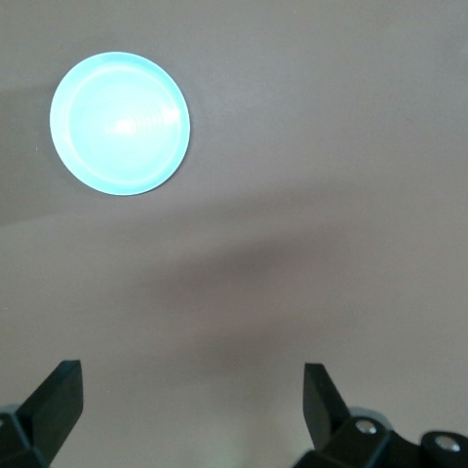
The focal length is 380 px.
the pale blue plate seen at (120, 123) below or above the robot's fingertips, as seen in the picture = Above
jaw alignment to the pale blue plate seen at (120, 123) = Left by 126 mm, then up by 172 mm
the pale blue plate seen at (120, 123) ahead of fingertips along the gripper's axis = 380 mm
